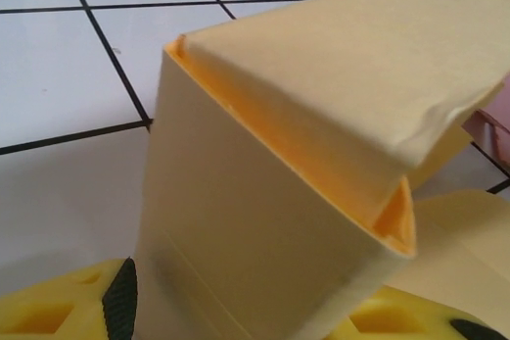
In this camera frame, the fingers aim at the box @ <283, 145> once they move up.
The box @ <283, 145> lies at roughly 0.05 meters from the camera.
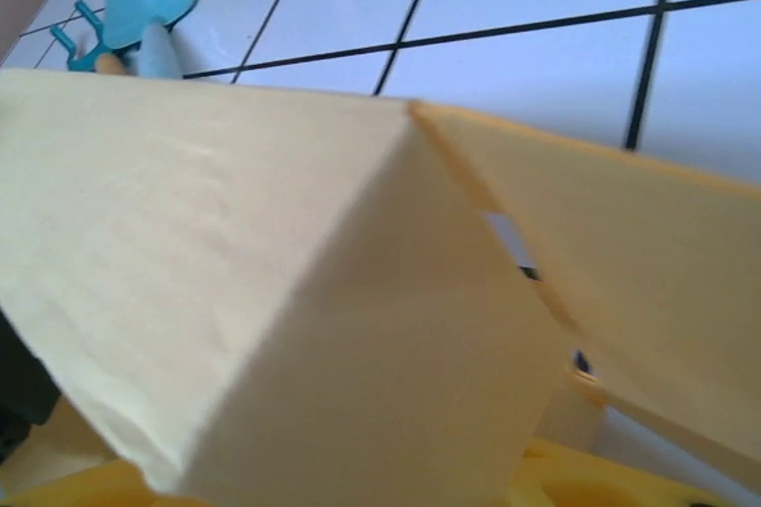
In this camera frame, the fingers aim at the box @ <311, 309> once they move up.
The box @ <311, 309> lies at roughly 0.05 meters from the camera.
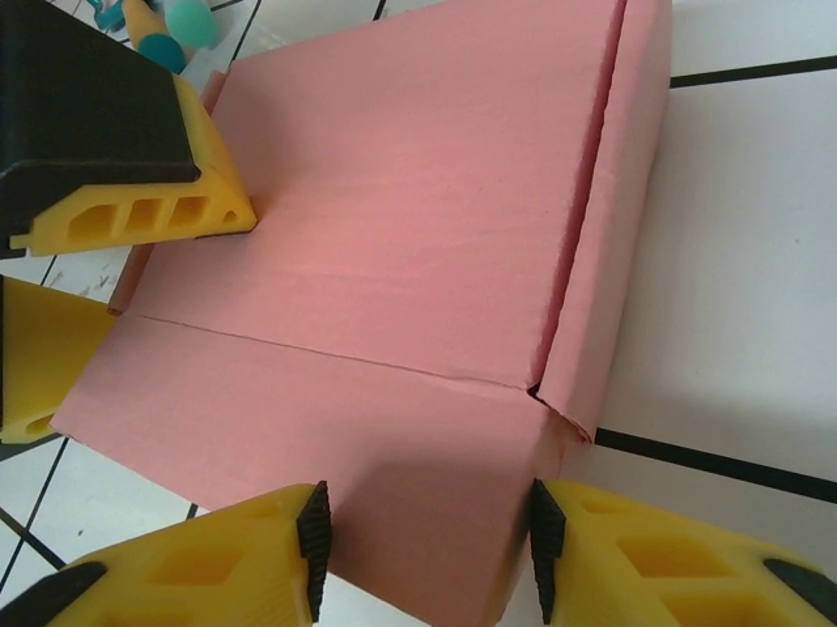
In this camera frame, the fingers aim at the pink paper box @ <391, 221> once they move up.
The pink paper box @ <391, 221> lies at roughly 0.12 meters from the camera.
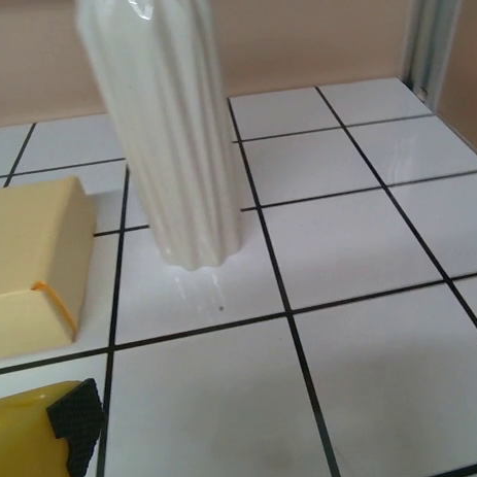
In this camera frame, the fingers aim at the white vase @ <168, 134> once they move up.
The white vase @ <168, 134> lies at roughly 0.19 meters from the camera.
